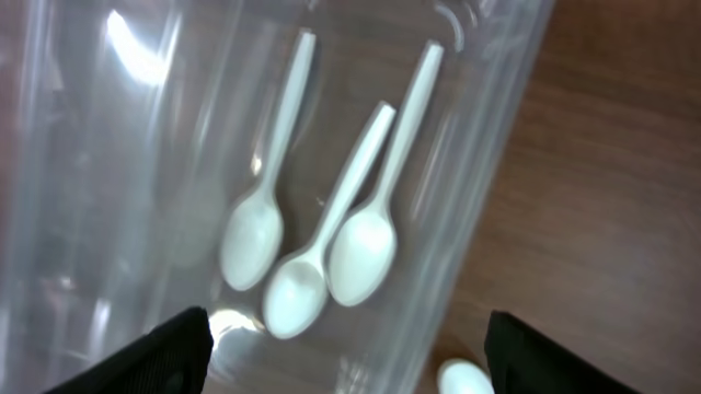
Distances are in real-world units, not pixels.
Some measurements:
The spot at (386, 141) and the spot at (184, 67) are 14.4 cm apart.
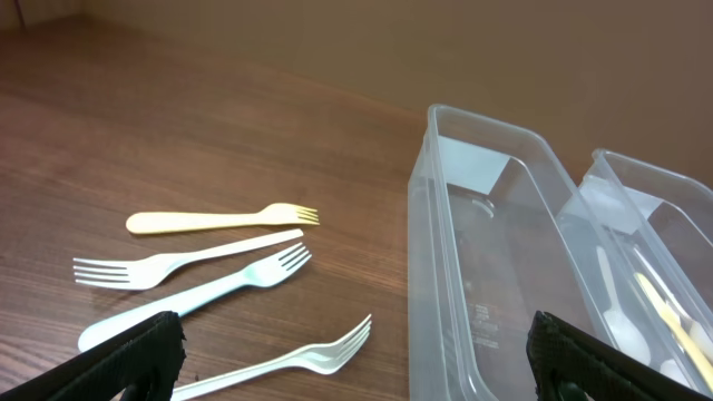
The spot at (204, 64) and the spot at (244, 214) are 34.4 cm apart.
